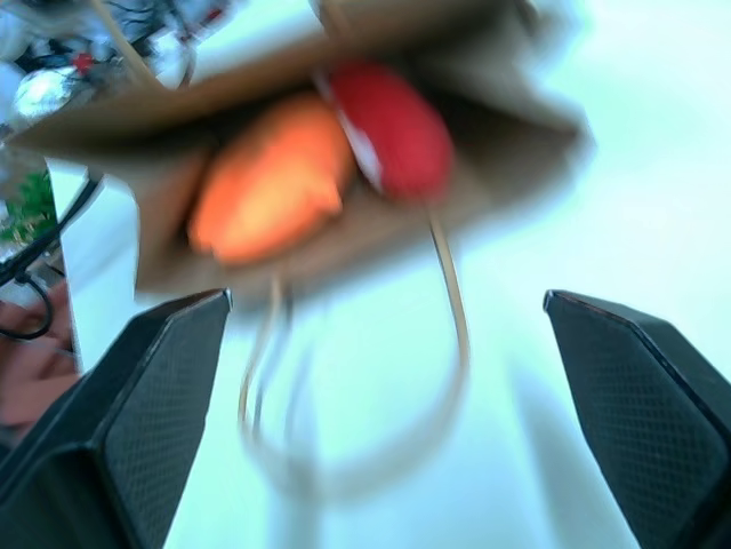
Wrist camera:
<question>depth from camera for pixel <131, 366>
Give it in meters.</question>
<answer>0.063 m</answer>
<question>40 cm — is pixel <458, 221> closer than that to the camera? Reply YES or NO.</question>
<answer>YES</answer>
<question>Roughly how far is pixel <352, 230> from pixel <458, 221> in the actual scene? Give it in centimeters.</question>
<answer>4.4 cm</answer>
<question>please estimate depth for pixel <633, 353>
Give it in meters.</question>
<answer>0.070 m</answer>
